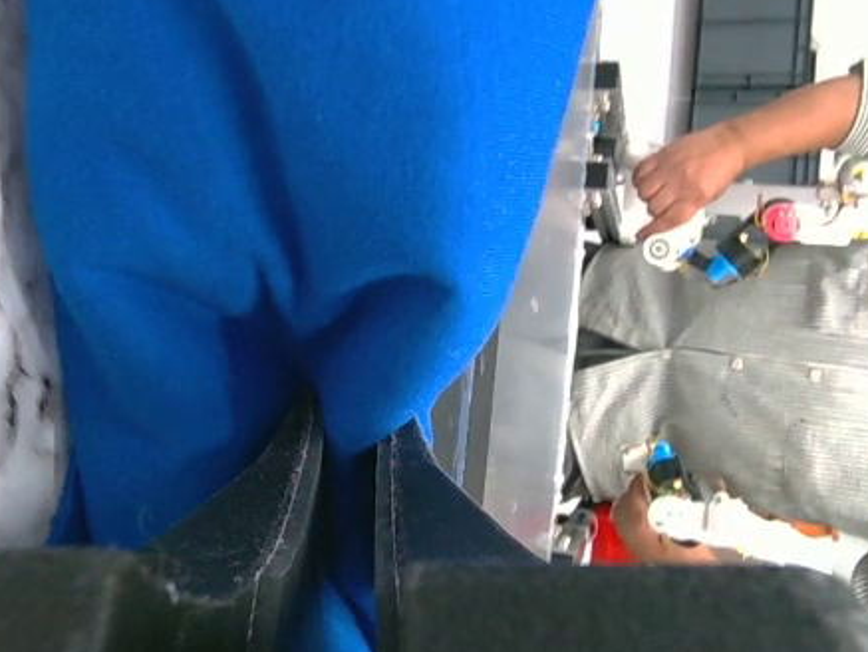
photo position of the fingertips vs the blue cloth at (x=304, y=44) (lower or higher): lower
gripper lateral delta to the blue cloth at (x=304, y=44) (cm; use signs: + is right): -0.5
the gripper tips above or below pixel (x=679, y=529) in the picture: above
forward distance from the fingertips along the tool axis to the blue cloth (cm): 0.8
